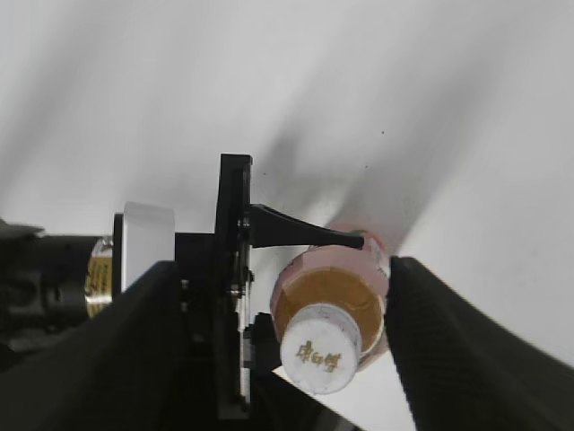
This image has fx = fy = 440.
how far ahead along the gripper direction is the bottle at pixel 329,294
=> 5.5 cm.
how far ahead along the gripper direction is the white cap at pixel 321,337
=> 2.0 cm.
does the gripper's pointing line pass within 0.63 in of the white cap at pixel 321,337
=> No.
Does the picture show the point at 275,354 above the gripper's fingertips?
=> No.
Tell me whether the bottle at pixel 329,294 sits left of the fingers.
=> No.
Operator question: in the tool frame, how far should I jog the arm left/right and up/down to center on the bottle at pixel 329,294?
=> 2.0 cm to the right, then 4.2 cm down.
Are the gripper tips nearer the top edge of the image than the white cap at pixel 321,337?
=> Yes.
